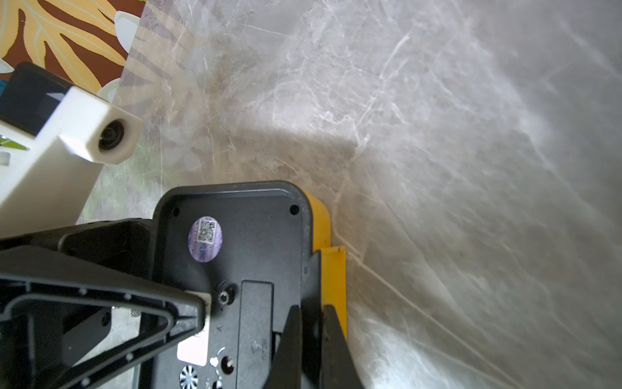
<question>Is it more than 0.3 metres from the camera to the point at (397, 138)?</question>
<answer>No</answer>
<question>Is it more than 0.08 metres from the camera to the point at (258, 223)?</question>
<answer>Yes</answer>
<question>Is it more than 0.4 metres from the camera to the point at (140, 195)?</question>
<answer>No</answer>
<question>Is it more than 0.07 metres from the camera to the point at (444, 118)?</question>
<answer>Yes</answer>
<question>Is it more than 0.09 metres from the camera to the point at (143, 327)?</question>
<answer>Yes</answer>
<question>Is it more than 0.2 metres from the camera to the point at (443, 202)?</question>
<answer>No</answer>
